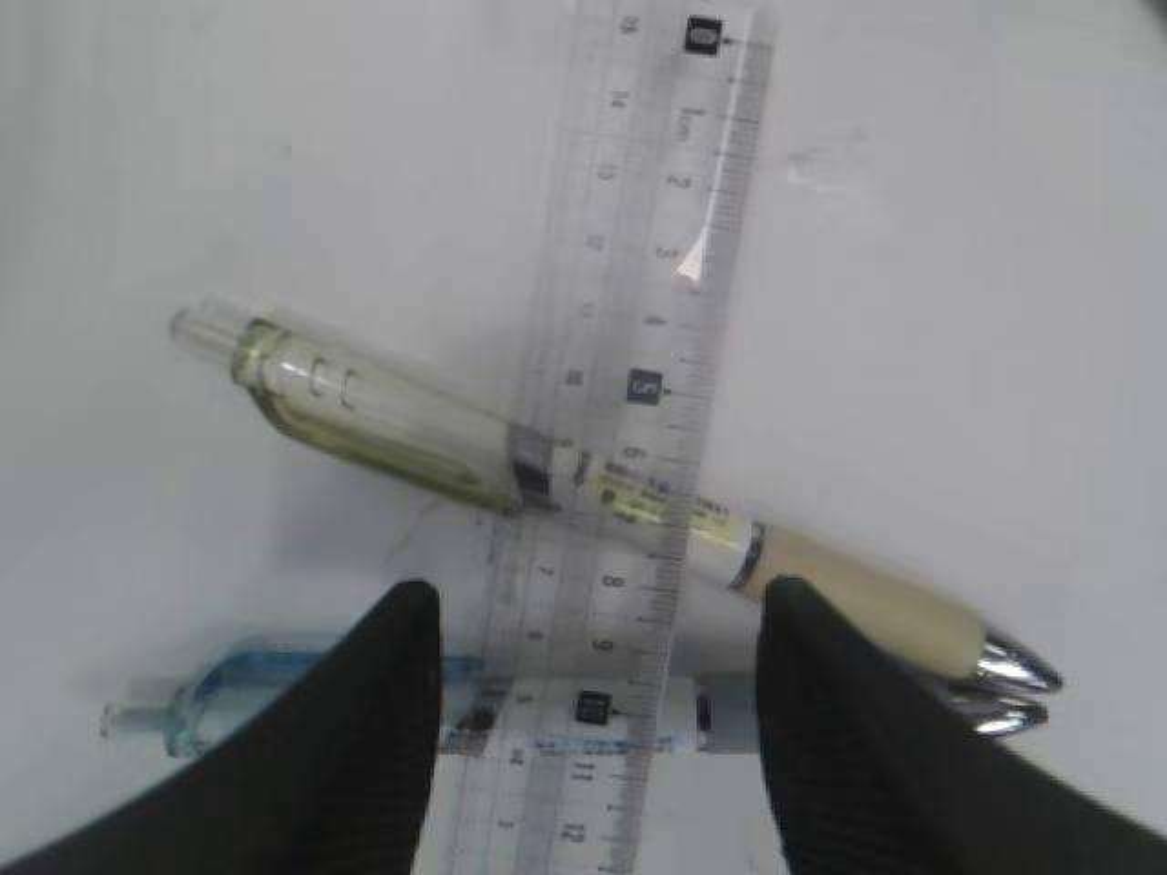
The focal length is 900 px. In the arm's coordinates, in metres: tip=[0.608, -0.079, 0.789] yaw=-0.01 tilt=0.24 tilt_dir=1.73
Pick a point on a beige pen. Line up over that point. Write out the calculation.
Beige pen: at (367, 409)
Spot straight below the gripper: (606, 583)
Error right in the image ≈ -0.038 m
Error up in the image ≈ 0.028 m
Image right, in the arm's axes = (cos(yaw), sin(yaw)) = (cos(-0.01), sin(-0.01)) = (1.000, -0.010)
Image up, in the arm's axes = (-sin(yaw), cos(yaw)) = (0.010, 1.000)
Move = error right × image right + error up × image up = -0.038 × (1.000, -0.010) + 0.028 × (0.010, 1.000) = (-0.038, 0.028) m
Goal = tip + move = (0.608, -0.079) + (-0.038, 0.028) = (0.570, -0.051) m
Distance to move = √((-0.038)² + 0.028²) = 0.047 m
Lined up already (within 0.02 m)? 0.047 ≥ 0.02, so no
